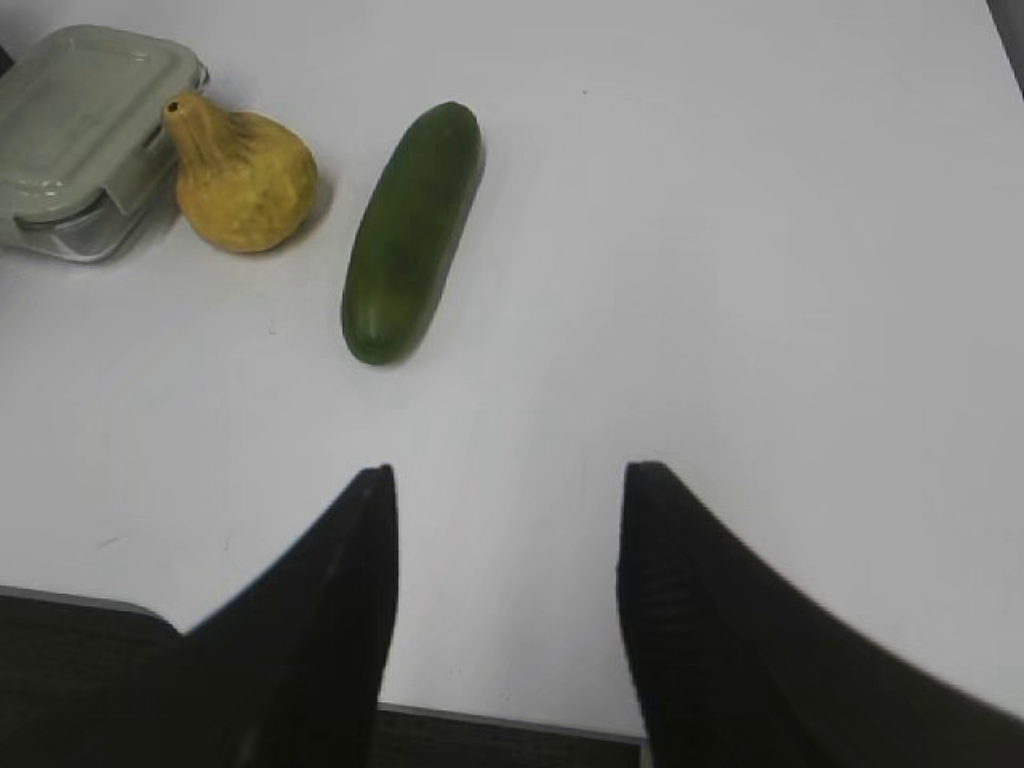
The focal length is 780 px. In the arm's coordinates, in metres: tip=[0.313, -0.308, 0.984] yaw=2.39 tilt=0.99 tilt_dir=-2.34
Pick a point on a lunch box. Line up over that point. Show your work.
Lunch box: pixel (82, 136)
Spot straight below the gripper: (485, 725)
Error right in the picture ≈ -0.202 m
Error up in the picture ≈ 0.264 m
Picture right, in the arm's axes = (cos(yaw), sin(yaw)) = (cos(2.39), sin(2.39)) = (-0.731, 0.683)
Picture up, in the arm's axes = (-sin(yaw), cos(yaw)) = (-0.683, -0.731)
Move = error right × picture right + error up × picture up = -0.202 × (-0.731, 0.683) + 0.264 × (-0.683, -0.731) = (-0.033, -0.331) m
New position = tip + move = (0.313, -0.308) + (-0.033, -0.331) = (0.280, -0.639) m
Distance to move = √((-0.033)² + (-0.331)²) = 0.333 m
Lined up already (within 0.02 m)? 0.333 ≥ 0.02, so no
